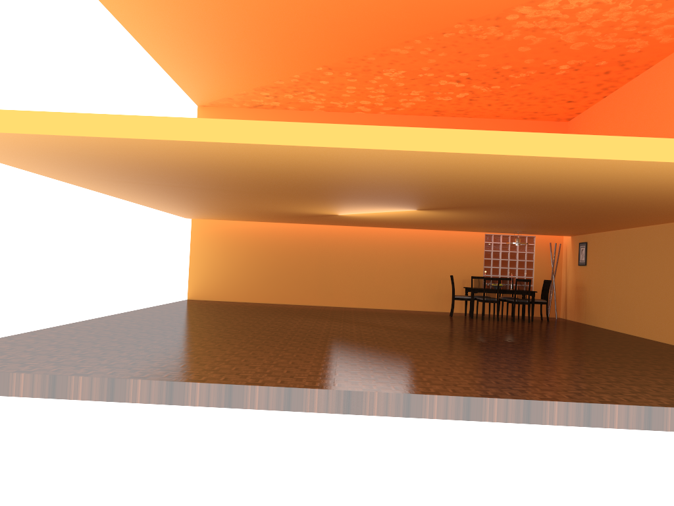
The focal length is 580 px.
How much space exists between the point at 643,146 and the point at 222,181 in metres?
3.99

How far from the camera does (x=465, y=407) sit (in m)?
4.10

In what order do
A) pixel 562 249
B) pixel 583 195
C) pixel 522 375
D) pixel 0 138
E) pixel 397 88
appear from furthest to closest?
pixel 562 249, pixel 397 88, pixel 583 195, pixel 522 375, pixel 0 138

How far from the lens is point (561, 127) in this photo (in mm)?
12514

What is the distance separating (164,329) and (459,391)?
4183mm

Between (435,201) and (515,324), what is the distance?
4.11 meters

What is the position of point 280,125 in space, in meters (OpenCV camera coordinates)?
(-0.41, -0.91, 4.17)

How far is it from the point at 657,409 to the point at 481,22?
555 cm

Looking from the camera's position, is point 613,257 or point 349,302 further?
point 349,302

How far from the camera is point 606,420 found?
407cm

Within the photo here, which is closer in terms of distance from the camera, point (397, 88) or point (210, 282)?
point (397, 88)

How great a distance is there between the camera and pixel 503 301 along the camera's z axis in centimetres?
1156

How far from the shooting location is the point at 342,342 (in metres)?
6.66

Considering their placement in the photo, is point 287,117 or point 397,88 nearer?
point 397,88

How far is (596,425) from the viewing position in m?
4.07

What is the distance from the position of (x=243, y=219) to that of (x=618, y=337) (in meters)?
7.06

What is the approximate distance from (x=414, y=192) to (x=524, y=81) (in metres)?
4.91

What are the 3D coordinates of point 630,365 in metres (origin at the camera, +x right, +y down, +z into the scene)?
(3.01, 1.15, 5.99)

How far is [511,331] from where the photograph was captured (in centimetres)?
901

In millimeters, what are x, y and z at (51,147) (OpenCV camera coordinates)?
(-2305, -848, 4715)

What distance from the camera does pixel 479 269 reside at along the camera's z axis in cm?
1248

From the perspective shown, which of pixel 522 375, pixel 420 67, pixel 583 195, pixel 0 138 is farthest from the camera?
pixel 420 67

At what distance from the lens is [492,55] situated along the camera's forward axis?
8891mm
